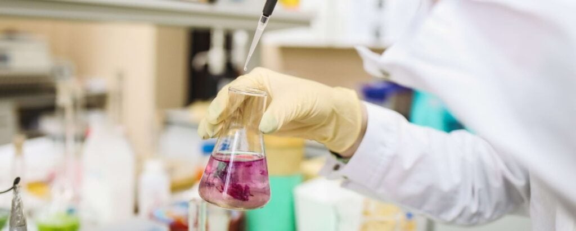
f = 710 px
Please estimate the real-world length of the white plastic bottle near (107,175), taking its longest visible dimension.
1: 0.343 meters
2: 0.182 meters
2

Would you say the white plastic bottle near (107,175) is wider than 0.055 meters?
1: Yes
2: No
1

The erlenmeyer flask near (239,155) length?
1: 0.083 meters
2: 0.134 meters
2

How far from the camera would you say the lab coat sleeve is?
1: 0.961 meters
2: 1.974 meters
1

